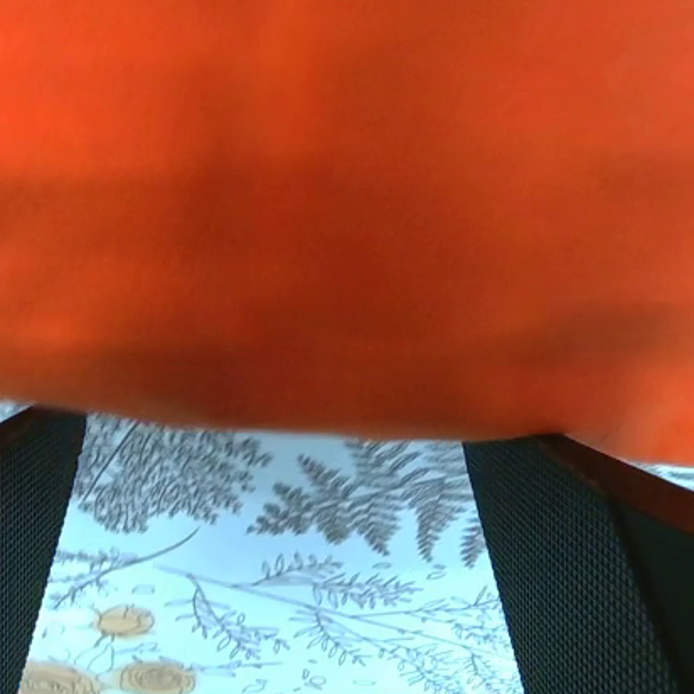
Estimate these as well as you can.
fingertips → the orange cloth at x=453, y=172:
6.7 cm
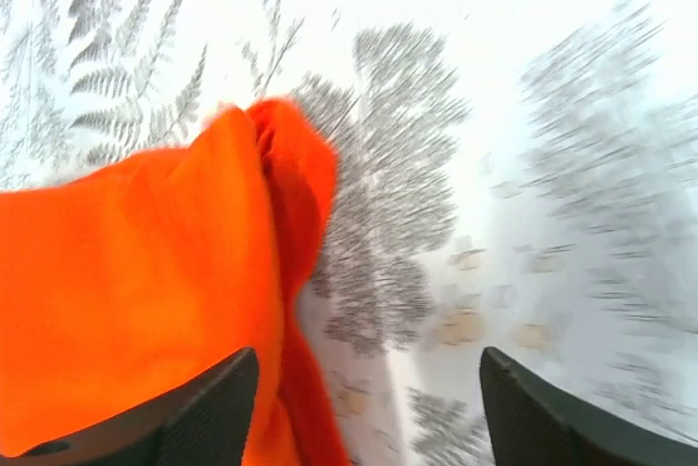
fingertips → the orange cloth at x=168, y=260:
11.0 cm
